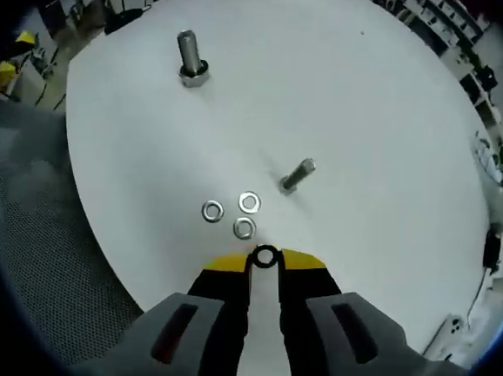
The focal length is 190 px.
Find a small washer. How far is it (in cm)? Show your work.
Position in the image: (248, 194)
Edges: (249, 191), (249, 214)
Size in pixels = 214 - 191 = 23 px
True size: about 2.0 cm
Distance from the camera = focal length * true size / size in pixels = 190 * 2.0 / 23 = 16.5 cm
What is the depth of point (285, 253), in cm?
10.2
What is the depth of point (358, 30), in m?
0.289
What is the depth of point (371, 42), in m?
0.278
